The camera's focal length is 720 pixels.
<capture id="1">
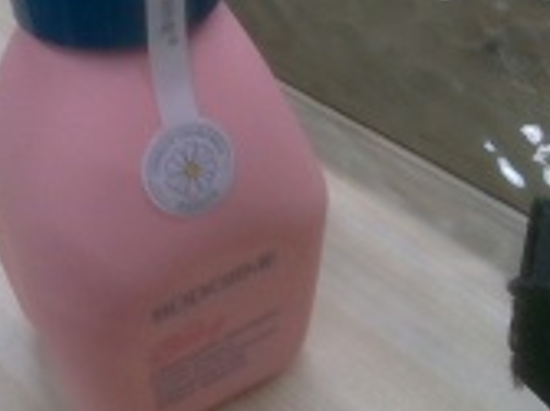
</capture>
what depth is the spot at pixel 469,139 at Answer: Roughly 24.3 centimeters.
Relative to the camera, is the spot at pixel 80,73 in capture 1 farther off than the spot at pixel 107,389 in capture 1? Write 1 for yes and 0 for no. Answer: 0
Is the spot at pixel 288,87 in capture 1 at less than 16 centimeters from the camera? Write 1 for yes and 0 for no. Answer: 0
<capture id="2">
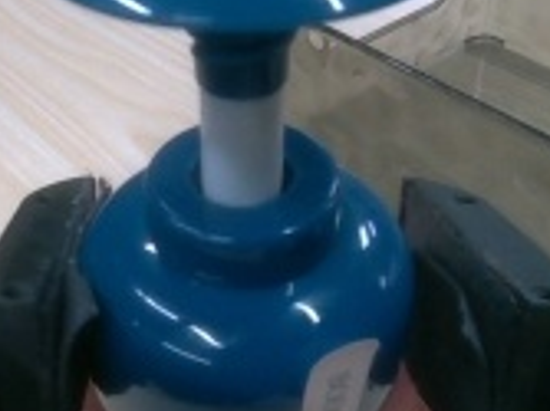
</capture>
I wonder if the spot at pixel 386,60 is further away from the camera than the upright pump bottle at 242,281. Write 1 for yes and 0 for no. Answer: 1
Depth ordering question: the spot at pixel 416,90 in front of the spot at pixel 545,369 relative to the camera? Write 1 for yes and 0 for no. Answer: 0
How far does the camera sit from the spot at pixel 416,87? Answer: Roughly 20.1 centimeters.
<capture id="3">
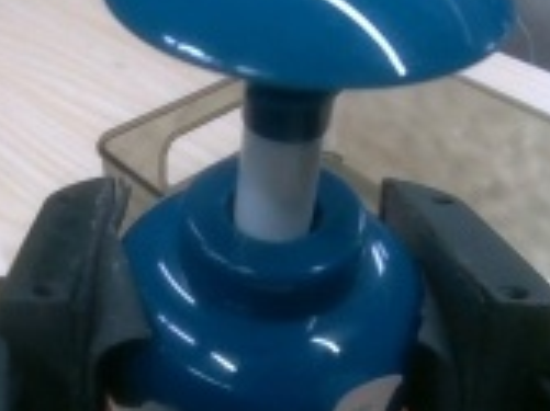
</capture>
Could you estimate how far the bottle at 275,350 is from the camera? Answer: Roughly 7.8 centimeters.
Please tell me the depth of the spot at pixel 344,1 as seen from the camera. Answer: Roughly 6.2 centimeters.
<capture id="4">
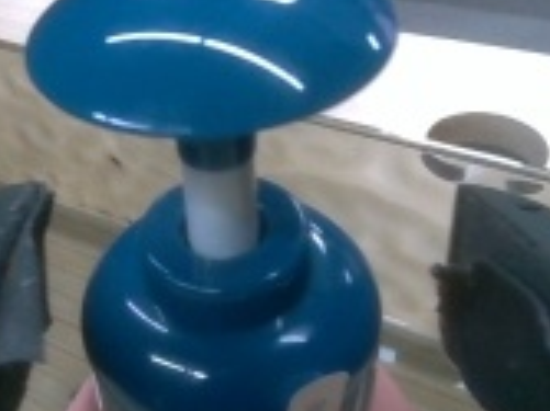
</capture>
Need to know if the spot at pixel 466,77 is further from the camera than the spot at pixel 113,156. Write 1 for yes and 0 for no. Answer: 1
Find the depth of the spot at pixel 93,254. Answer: Roughly 27.7 centimeters.
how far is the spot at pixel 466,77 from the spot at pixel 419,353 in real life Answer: Roughly 17.0 centimeters.
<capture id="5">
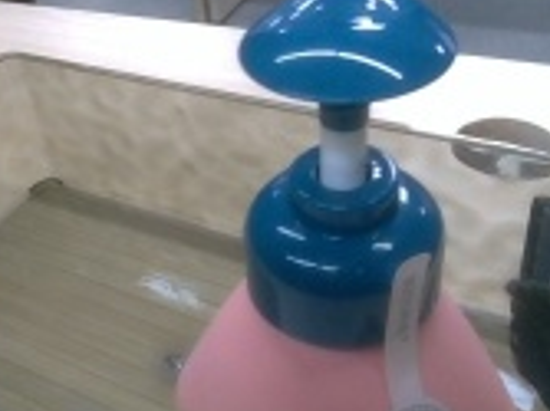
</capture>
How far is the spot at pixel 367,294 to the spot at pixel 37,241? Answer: Roughly 24.1 centimeters.
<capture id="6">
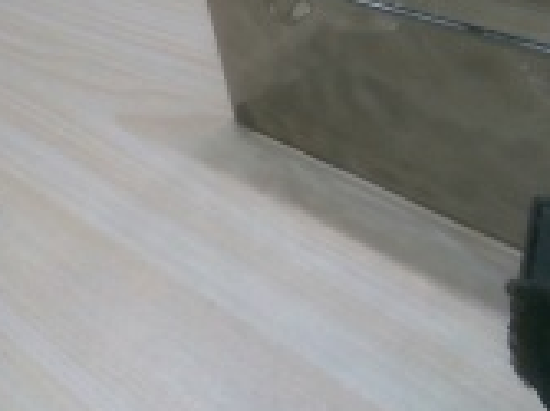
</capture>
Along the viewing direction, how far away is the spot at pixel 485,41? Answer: Roughly 19.0 centimeters.
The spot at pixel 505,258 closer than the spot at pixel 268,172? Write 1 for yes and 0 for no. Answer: 1
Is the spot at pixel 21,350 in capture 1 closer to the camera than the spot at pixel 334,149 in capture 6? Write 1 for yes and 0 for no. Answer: 1
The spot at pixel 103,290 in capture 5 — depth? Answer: Roughly 30.9 centimeters.
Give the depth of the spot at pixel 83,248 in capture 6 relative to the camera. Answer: Roughly 26.5 centimeters.
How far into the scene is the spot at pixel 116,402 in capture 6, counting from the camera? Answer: Roughly 21.6 centimeters.
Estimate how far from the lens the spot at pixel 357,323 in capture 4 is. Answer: Roughly 8.3 centimeters.
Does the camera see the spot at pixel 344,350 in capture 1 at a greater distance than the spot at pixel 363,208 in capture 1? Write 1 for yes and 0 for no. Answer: 0
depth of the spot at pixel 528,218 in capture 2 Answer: Roughly 19.5 centimeters.
